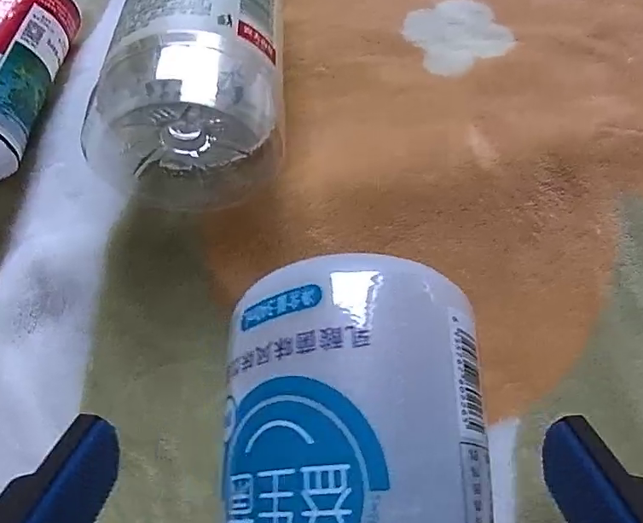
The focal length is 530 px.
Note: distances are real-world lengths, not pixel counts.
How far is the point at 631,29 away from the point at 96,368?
0.235 metres

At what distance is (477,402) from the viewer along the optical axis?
0.101 meters

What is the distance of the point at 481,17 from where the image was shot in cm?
18.8

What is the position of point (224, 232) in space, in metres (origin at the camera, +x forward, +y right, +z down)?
(0.171, -0.032, -0.010)

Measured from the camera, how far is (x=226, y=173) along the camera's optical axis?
0.179m

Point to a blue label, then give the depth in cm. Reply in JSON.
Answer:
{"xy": [356, 461], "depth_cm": 8.6}

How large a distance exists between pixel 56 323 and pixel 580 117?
0.196 meters

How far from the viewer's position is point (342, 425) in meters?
0.089

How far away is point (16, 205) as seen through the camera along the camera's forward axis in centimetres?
20.7

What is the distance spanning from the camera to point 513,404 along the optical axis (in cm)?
13.1

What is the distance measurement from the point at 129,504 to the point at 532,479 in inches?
4.64

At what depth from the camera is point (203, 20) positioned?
0.141 meters

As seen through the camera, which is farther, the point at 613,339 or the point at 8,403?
the point at 8,403

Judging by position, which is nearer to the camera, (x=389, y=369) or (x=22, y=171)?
(x=389, y=369)

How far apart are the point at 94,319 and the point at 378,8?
6.55 inches

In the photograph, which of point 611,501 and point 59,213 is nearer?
point 611,501

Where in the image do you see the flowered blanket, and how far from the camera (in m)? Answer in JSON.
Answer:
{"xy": [497, 103], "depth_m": 0.168}

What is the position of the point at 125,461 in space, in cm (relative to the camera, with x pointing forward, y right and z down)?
(14.7, -6.1, 6.2)

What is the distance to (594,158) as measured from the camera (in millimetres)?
150
